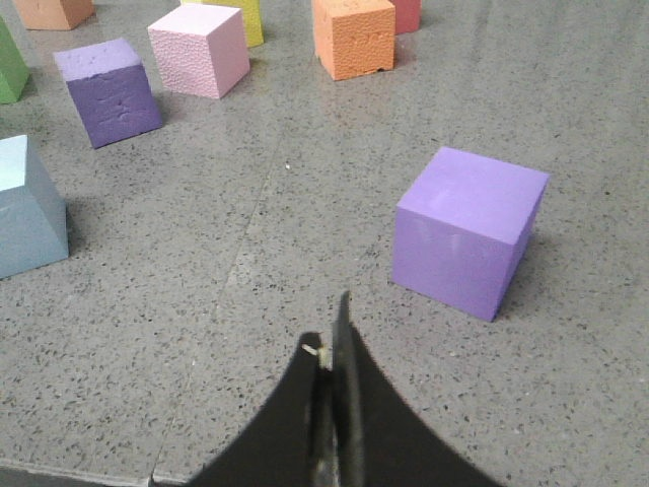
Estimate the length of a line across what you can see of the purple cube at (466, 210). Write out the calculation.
Physical size ≈ 8.1 cm
Endpoints: (437, 299), (484, 158)
Size in the image = √((484 - 437)² + (299 - 158)²) = 149 px
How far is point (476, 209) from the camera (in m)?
0.245
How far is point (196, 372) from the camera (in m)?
0.256
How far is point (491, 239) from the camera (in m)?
0.232
